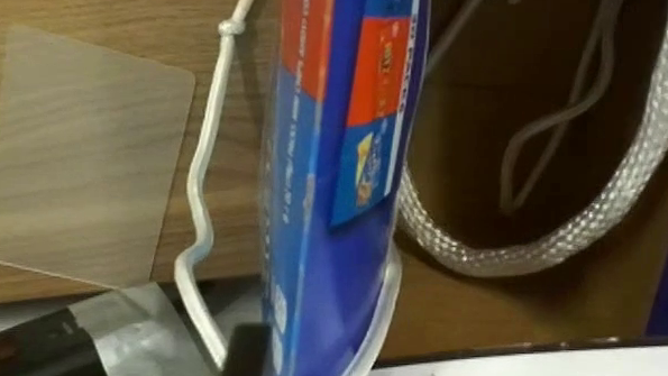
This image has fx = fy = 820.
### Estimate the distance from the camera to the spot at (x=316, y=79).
~20.4 centimeters

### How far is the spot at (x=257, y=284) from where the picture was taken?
~47.6 centimeters

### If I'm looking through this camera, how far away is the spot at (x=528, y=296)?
~41.1 centimeters

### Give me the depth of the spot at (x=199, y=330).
~42.7 centimeters

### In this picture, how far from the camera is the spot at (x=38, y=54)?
~41.2 centimeters

